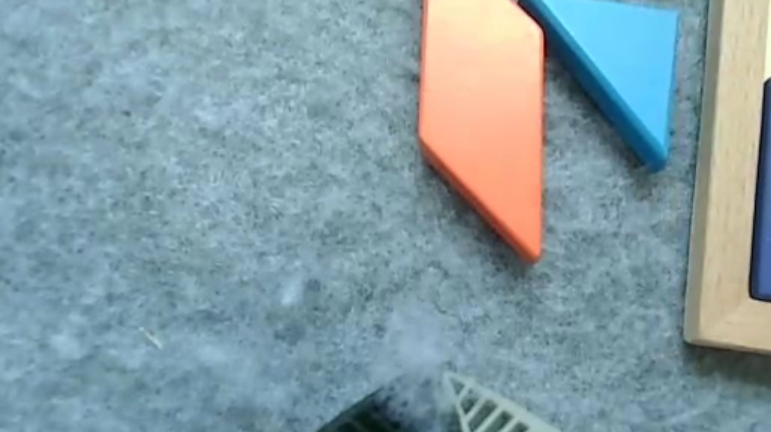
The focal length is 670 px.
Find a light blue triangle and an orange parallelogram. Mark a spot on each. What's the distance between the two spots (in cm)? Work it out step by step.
Light blue triangle: at (617, 47), depth ≈ 13.9 cm
Orange parallelogram: at (481, 78), depth ≈ 13.6 cm
Offset in the image plane ≈ 2.9 cm
Depth offset = 13.9 - 13.6 = 0.3 cm
Distance = sqrt(offset in the image plane^2 + depth offset^2) = sqrt(2.9^2 + 0.3^2) = 2.9 cm
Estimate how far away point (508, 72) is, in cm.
13.7
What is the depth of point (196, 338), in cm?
13.6
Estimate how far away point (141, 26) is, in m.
0.145
